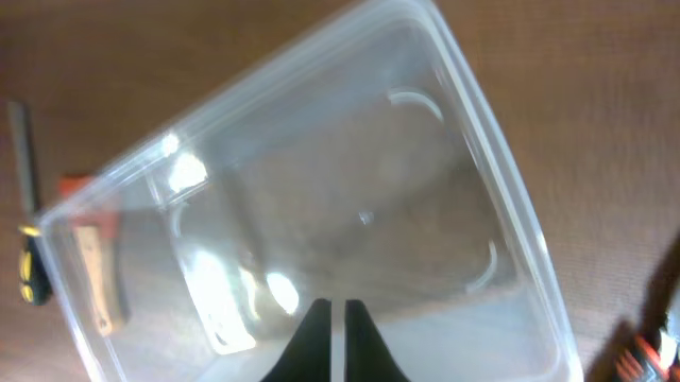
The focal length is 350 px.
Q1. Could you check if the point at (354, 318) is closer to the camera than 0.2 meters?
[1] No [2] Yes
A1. [2] Yes

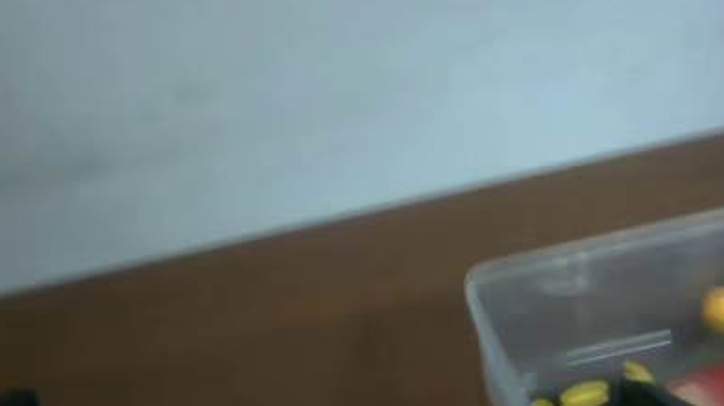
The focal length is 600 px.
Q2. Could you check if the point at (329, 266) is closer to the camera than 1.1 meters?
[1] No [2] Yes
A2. [2] Yes

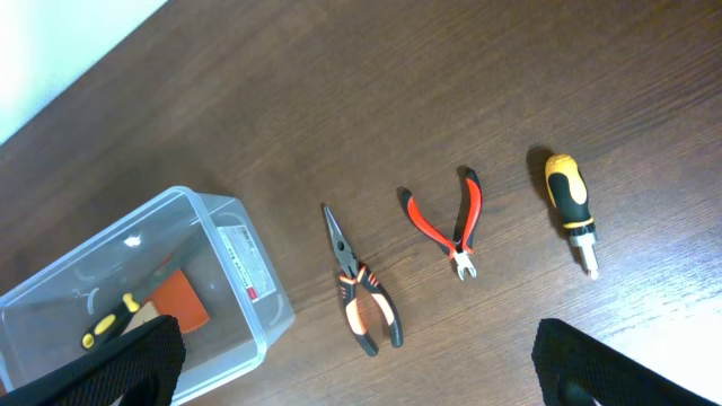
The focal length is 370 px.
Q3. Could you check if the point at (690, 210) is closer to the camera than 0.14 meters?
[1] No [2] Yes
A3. [1] No

